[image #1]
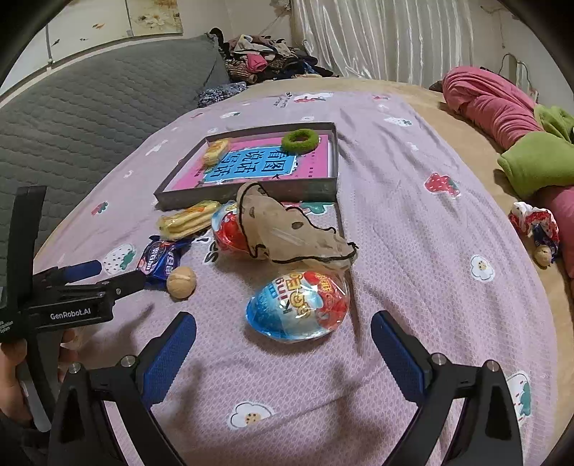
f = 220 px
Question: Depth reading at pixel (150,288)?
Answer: About 22.3 cm.

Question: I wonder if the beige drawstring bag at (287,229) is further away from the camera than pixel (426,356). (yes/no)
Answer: Yes.

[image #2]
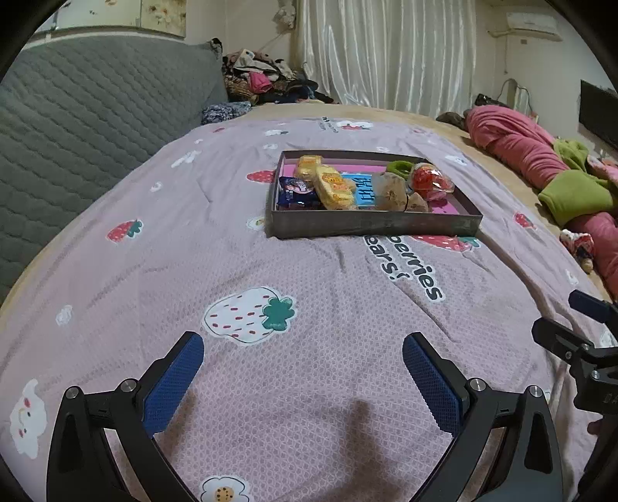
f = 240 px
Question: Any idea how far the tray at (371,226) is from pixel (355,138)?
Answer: About 41.8 cm.

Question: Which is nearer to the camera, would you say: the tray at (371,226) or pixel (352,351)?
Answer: Pixel (352,351).

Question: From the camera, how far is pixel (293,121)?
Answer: About 73.1 cm.

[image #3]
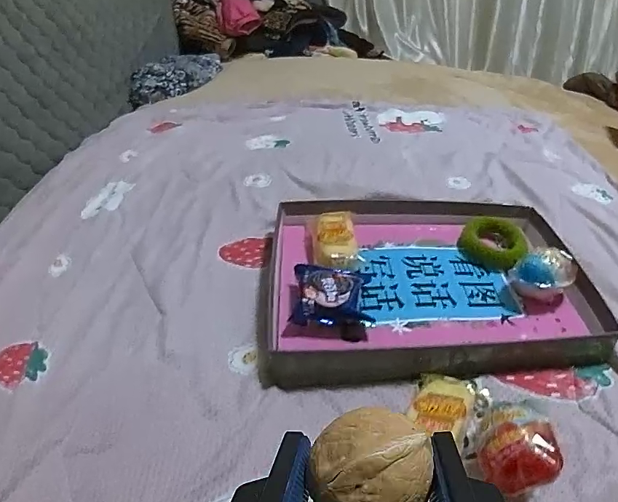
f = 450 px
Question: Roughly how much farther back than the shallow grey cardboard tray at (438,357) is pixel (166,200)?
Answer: About 24.6 cm.

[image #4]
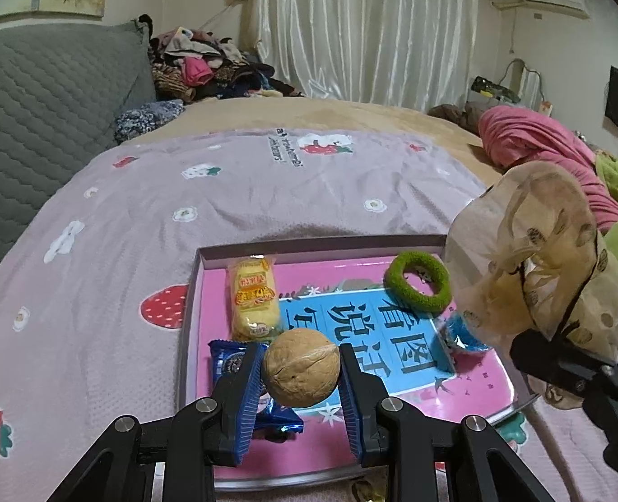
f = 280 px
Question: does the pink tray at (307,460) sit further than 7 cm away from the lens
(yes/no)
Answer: Yes.

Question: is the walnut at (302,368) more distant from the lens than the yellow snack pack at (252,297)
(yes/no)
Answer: No.

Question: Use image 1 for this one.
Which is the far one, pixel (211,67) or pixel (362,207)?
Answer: Pixel (211,67).

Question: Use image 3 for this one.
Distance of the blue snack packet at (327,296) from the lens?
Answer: About 37.2 cm.

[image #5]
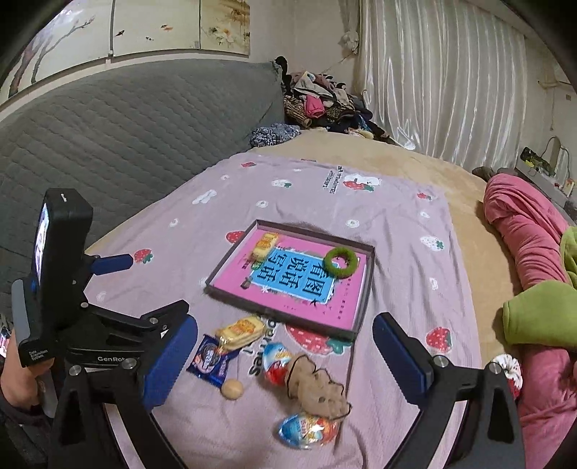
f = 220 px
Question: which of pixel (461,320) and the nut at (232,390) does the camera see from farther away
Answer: Pixel (461,320).

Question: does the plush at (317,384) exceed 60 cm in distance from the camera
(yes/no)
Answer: No.

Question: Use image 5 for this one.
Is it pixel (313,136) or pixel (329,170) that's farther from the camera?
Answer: Pixel (313,136).

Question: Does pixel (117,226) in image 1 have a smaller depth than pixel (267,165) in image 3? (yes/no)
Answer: Yes.

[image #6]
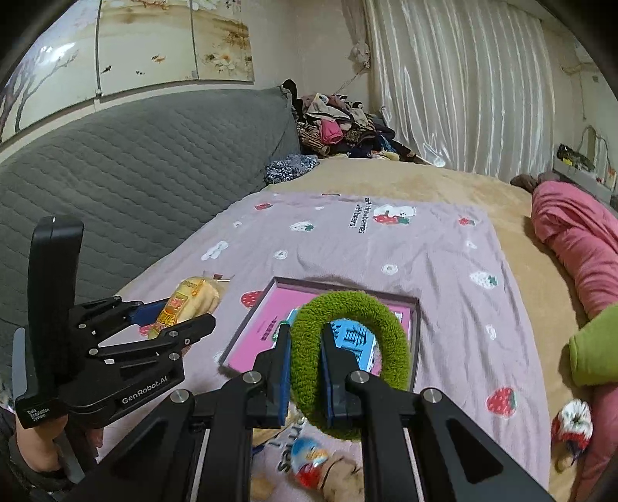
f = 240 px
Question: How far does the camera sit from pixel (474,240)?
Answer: About 56.2 cm.

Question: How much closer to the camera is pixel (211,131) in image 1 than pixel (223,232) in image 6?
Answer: 19.3 cm.

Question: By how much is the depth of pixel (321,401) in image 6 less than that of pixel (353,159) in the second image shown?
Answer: 35.2 cm.

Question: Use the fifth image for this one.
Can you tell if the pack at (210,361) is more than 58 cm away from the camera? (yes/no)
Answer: No.

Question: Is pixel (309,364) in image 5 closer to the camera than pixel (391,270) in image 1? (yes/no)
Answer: No.

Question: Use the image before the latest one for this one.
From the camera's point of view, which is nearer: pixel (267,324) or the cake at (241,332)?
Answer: The cake at (241,332).

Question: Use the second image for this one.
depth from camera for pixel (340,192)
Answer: About 29.1 cm.

